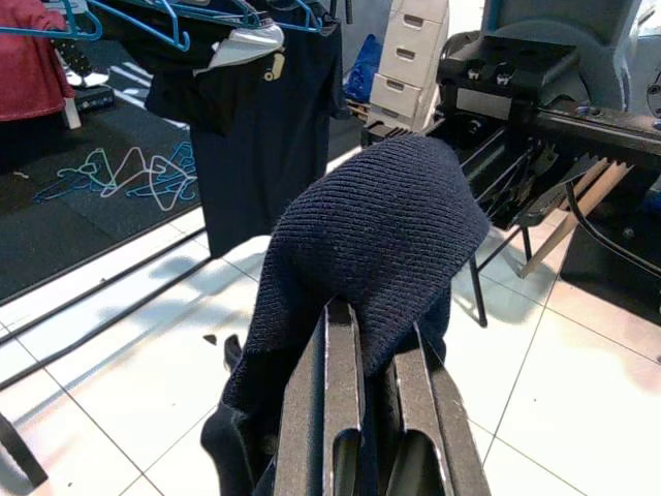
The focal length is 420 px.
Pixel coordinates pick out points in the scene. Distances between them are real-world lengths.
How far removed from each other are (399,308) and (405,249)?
1.3 centimetres

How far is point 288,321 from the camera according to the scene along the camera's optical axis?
0.10 meters

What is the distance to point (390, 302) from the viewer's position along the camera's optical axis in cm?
8.5

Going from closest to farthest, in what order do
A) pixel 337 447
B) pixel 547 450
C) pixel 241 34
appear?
pixel 337 447 < pixel 241 34 < pixel 547 450

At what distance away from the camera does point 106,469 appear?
79.3 cm

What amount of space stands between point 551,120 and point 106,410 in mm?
995

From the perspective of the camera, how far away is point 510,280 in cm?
140.7

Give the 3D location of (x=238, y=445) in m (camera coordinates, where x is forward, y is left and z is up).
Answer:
(0.127, 0.029, -0.060)

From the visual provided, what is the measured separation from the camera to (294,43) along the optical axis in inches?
35.00

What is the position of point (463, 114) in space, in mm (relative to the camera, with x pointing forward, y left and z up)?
(153, -47, 49)

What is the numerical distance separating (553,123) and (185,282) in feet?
3.75

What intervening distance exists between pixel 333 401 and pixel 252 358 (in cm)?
4.9

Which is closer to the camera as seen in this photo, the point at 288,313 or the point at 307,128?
the point at 288,313

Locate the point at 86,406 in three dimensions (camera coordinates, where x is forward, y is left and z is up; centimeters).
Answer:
(87.0, 51.9, -33.5)

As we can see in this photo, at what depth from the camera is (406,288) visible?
0.279 ft

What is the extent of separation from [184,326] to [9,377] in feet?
1.19

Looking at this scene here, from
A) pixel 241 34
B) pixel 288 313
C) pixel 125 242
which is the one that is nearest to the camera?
pixel 288 313

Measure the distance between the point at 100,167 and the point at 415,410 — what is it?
65.78 inches

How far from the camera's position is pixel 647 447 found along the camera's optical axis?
1.01m

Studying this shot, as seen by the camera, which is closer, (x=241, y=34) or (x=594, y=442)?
(x=241, y=34)

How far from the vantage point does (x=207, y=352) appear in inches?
39.49

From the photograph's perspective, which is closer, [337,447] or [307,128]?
[337,447]

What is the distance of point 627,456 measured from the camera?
0.98m
